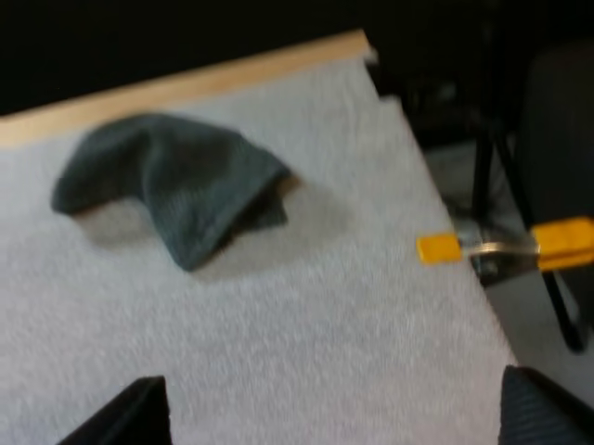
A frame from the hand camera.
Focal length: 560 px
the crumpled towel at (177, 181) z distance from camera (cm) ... 52.5
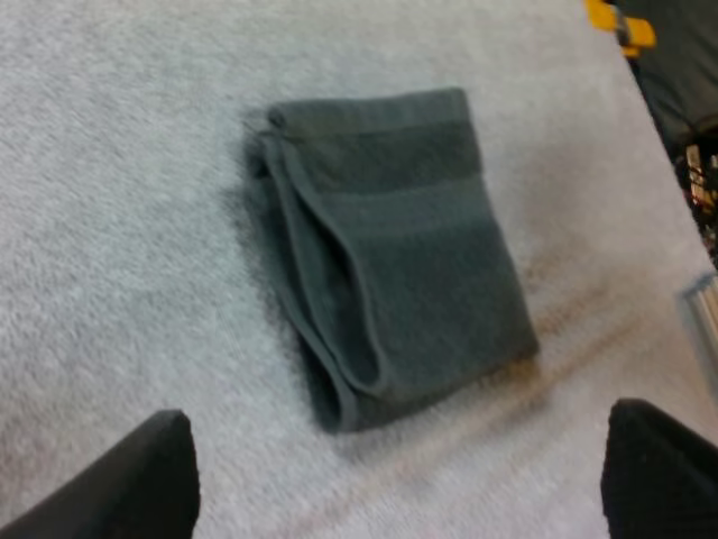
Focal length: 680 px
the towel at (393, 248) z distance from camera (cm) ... 34.0
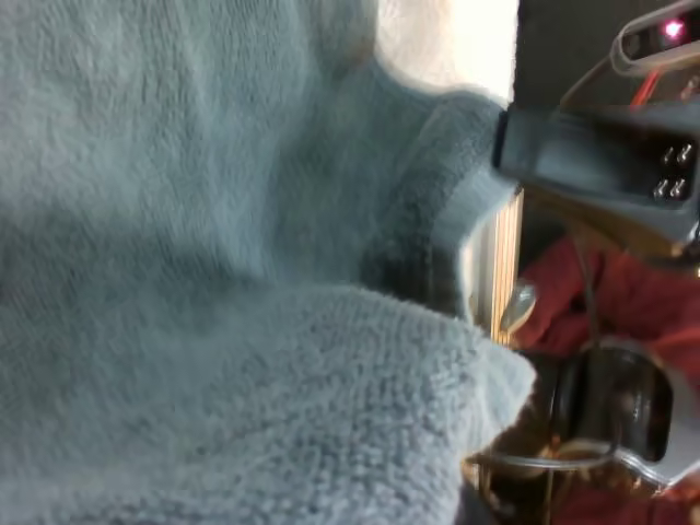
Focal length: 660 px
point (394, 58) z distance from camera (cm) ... 34.8
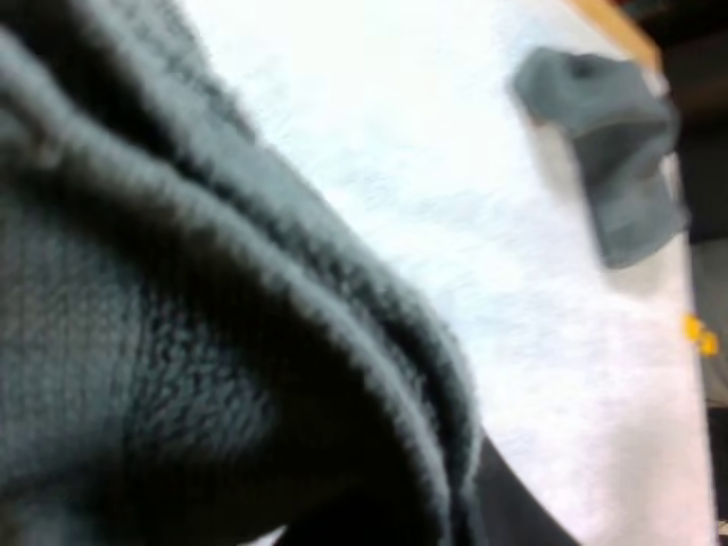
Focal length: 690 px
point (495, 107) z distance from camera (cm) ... 51.0
